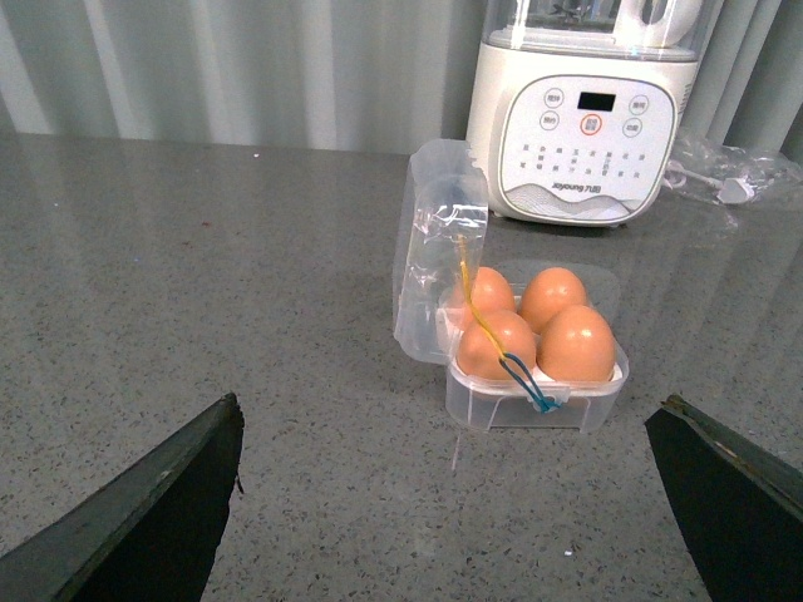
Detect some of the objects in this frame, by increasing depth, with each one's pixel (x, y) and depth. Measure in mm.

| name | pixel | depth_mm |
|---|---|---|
| clear plastic egg container | [446, 201] | 234 |
| brown egg | [577, 344] | 266 |
| brown egg | [477, 355] | 266 |
| brown egg | [491, 291] | 297 |
| brown egg | [555, 289] | 308 |
| clear plastic bag | [699, 168] | 650 |

